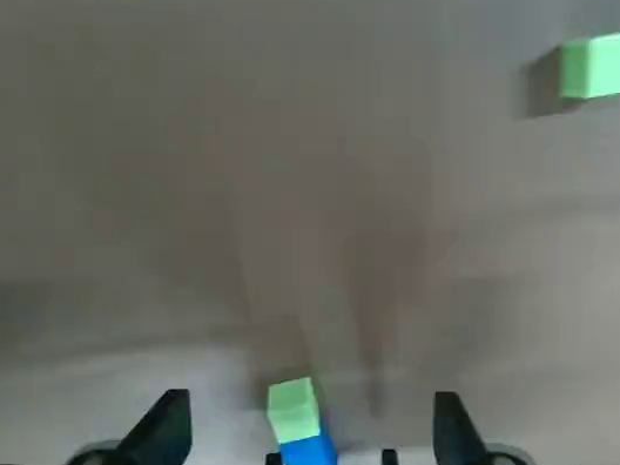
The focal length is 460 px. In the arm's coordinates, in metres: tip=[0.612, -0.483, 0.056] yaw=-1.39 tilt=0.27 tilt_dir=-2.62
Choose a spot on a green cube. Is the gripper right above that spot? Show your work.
Green cube: at (602, 63)
Where the gripper would land: (311, 321)
Gap right in the image ≈ 0.109 m
Gap up in the image ≈ 0.107 m
Image right, in the arm's axes = (cos(yaw), sin(yaw)) = (cos(-1.39), sin(-1.39)) = (0.180, -0.984)
Image up, in the arm's axes = (-sin(yaw), cos(yaw)) = (0.984, 0.180)
Move = gap right × image right + gap up × image up = 0.109 × (0.180, -0.984) + 0.107 × (0.984, 0.180) = (0.125, -0.088) m
Goal = tip + move = (0.612, -0.483) + (0.125, -0.088) = (0.737, -0.571) m
Length of the move = √(0.125² + (-0.088)²) = 0.153 m
Lined up (within 0.02 m)? 0.153 ≥ 0.02, so no
